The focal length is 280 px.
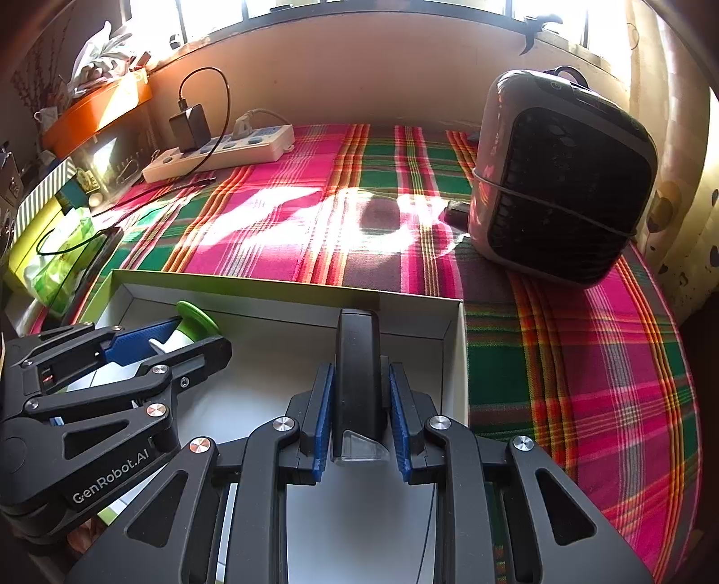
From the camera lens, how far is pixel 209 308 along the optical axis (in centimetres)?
15.8

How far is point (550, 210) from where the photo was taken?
0.120 meters

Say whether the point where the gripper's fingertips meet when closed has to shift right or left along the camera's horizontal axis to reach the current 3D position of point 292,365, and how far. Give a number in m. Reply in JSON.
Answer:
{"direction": "left", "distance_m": 0.034}

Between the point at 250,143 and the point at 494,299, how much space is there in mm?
312

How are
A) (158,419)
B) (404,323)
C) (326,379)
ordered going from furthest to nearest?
(404,323) > (326,379) > (158,419)

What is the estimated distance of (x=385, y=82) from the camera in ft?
1.046

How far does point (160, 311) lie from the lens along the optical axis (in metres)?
0.163

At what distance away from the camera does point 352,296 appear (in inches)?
4.96

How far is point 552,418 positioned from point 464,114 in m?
0.417

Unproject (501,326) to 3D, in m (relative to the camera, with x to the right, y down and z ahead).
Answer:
(0.085, 0.015, 0.147)

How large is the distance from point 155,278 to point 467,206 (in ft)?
0.793

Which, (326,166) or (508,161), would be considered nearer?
(508,161)

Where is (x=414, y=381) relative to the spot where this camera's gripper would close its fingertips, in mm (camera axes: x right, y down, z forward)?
(27, 3, 0)

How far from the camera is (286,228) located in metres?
0.207

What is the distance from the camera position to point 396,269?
0.177 metres

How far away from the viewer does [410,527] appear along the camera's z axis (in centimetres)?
8.8

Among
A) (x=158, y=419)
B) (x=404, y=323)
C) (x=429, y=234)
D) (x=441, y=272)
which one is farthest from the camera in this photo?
(x=429, y=234)

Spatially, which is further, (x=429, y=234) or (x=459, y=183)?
(x=459, y=183)

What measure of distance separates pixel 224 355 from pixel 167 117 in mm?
562

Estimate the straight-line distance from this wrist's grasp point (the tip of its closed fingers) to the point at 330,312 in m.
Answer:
0.035

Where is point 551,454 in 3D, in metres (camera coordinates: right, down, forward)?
(0.099, 0.078, 0.099)

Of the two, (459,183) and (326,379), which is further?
(459,183)

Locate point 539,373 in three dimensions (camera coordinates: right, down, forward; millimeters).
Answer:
(102, 41, 127)

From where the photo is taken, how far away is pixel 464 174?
10.10 inches

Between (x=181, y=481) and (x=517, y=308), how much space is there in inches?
7.25

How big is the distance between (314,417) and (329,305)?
62 millimetres

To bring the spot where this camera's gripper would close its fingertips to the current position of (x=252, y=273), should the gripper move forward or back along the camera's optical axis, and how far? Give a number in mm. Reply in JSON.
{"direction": "forward", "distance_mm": 52}
